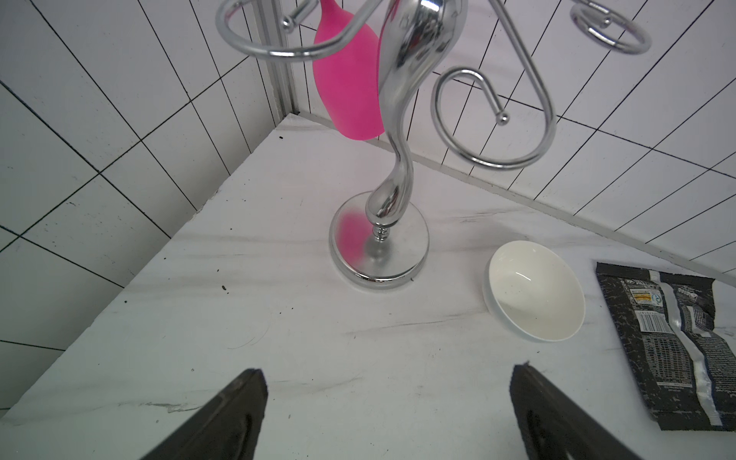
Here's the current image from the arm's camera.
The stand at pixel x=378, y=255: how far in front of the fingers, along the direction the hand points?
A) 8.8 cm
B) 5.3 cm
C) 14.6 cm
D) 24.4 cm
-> D
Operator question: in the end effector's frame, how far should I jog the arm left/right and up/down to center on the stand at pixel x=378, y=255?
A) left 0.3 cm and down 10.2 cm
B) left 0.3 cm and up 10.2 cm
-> A
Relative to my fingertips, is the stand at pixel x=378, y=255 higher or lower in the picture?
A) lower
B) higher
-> B
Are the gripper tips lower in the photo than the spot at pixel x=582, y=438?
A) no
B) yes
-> A
